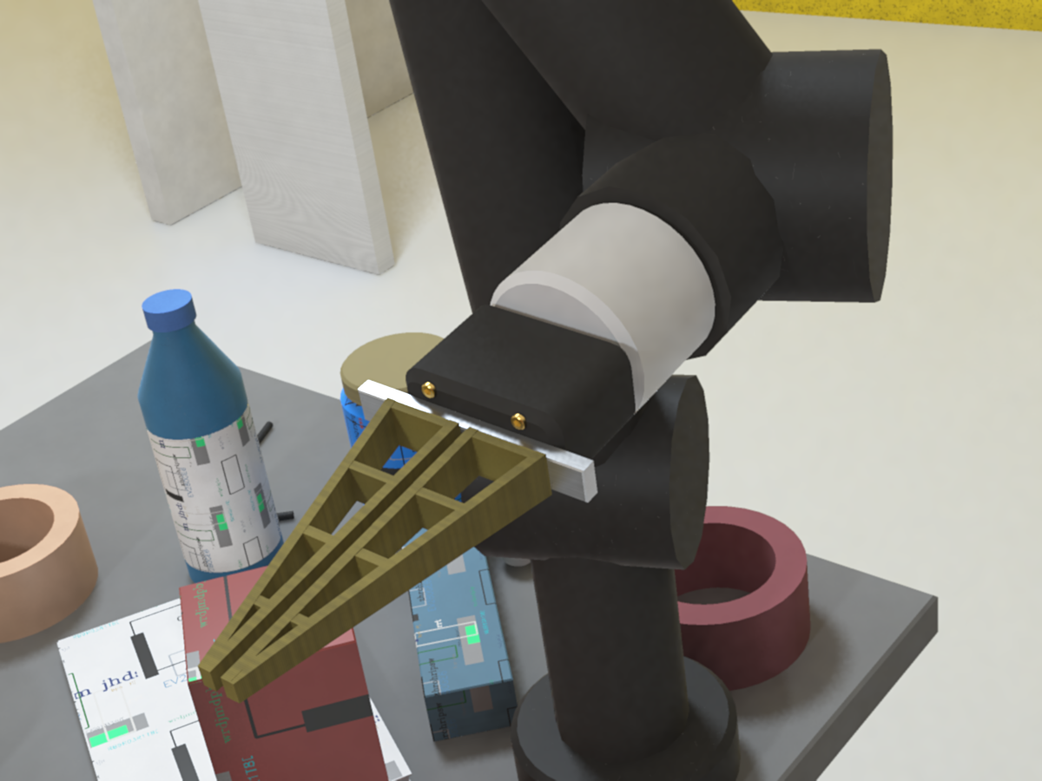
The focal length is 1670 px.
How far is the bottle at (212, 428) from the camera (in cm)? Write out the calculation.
Actual size ≈ 6.2 cm
Edges: (151, 444), (251, 419)
Size in the image = √((251 − 151)² + (444 − 419)²) = 103 px
Depth = focal length × actual size / size in the image = 1670 × 6.2 / 103 = 100.5 cm
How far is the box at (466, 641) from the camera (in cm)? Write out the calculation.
Actual size ≈ 4.9 cm
Edges: (417, 651), (502, 634)
Size in the image = √((502 − 417)² + (651 − 634)²) = 87 px
Depth = focal length × actual size / size in the image = 1670 × 4.9 / 87 = 94.1 cm
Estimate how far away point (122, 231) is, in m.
3.206
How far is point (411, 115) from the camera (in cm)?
352.7
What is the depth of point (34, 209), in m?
3.358
